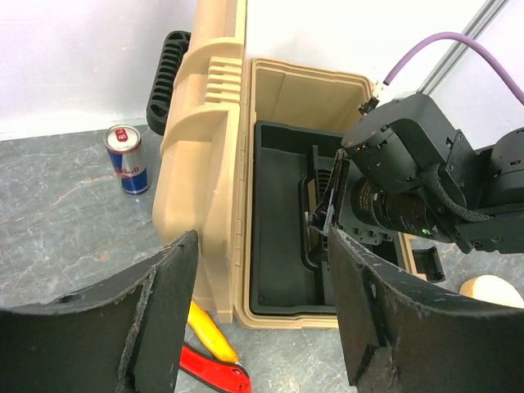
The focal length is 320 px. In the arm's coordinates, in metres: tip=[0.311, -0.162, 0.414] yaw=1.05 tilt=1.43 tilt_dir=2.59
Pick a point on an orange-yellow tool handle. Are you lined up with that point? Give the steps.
Orange-yellow tool handle: at (211, 337)
Spot straight below the gripper: (231, 310)
Error right in the image ≈ -0.006 m
Error up in the image ≈ 0.013 m, after correcting for the viewing angle (in raw pixels, the point is below the landing spot)
Image right, in the arm's axes = (cos(yaw), sin(yaw)) = (cos(1.05), sin(1.05)) = (0.498, 0.867)
Image up, in the arm's axes = (-sin(yaw), cos(yaw)) = (-0.867, 0.498)
Move = error right × image right + error up × image up = -0.006 × (0.498, 0.867) + 0.013 × (-0.867, 0.498) = (-0.014, 0.001) m
Goal = tip + move = (0.311, -0.162) + (-0.014, 0.001) = (0.297, -0.161) m
Length of the move = √((-0.014)² + 0.001²) = 0.014 m
Lined up (within 0.02 m)? 0.014 < 0.02, so yes
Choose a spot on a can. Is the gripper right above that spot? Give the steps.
Can: at (123, 141)
Spot straight below the gripper: (231, 310)
Error right in the image ≈ -0.163 m
Error up in the image ≈ 0.262 m
Image right, in the arm's axes = (cos(yaw), sin(yaw)) = (cos(1.05), sin(1.05)) = (0.498, 0.867)
Image up, in the arm's axes = (-sin(yaw), cos(yaw)) = (-0.867, 0.498)
Move = error right × image right + error up × image up = -0.163 × (0.498, 0.867) + 0.262 × (-0.867, 0.498) = (-0.308, -0.011) m
Goal = tip + move = (0.311, -0.162) + (-0.308, -0.011) = (0.003, -0.173) m
Length of the move = √((-0.308)² + (-0.011)²) = 0.308 m
Lined up (within 0.02 m)? 0.308 ≥ 0.02, so no
